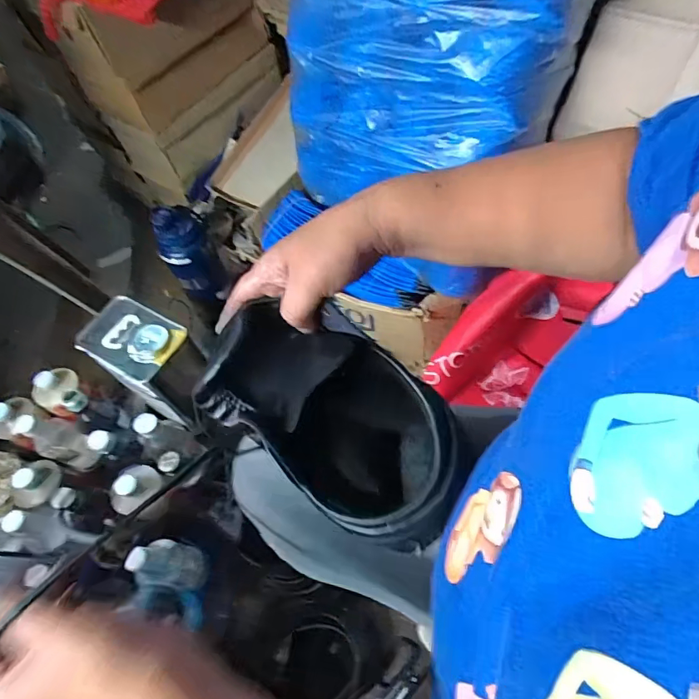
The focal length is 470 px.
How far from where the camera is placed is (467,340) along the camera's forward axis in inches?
26.89

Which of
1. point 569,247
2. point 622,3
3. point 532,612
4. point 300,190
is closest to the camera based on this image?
point 532,612

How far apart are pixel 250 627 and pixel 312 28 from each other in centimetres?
81.9

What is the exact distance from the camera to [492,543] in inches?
9.50

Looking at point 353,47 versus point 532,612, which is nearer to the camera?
point 532,612

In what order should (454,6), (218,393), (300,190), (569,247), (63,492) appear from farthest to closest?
(300,190), (63,492), (454,6), (218,393), (569,247)

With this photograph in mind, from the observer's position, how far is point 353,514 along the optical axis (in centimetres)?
31.9

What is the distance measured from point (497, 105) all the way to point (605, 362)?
0.423 meters

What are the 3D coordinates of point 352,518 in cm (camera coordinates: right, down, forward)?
(0.2, 11.2, 31.7)

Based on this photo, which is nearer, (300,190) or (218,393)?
(218,393)

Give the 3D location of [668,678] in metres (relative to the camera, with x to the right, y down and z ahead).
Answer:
(0.086, 0.089, 0.128)

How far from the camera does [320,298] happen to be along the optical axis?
32.7 cm

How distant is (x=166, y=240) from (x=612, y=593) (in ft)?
2.561

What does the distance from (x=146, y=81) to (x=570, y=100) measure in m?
0.669

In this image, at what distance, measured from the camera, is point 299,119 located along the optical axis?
0.711 m

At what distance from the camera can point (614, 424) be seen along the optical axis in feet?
0.605

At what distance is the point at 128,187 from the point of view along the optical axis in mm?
1105

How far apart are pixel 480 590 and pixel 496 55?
49.7 cm

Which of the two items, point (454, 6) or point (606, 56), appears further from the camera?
point (606, 56)

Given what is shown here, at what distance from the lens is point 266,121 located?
2.991 feet

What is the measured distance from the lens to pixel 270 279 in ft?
1.124

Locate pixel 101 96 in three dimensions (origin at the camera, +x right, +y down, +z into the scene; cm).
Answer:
(-42.9, -43.7, 82.2)
